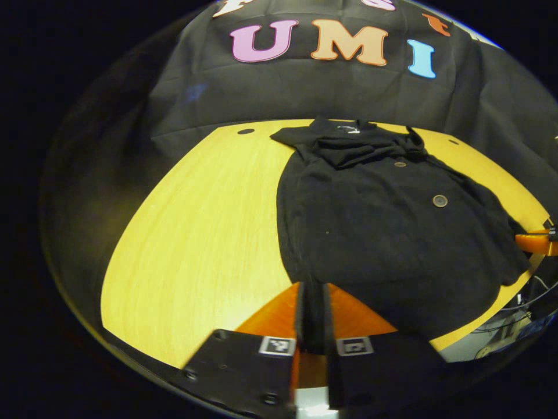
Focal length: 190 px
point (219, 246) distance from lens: 0.174m
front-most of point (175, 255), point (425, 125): point (175, 255)
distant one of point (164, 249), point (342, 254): point (164, 249)
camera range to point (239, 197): 0.237m
